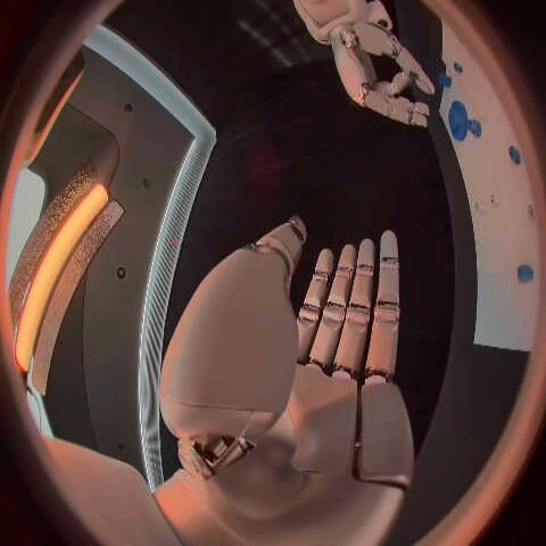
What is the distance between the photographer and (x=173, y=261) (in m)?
1.166

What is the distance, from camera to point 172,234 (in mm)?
1188

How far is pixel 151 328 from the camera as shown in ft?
3.336

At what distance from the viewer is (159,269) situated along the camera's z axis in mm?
1114

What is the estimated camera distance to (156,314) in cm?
104.9
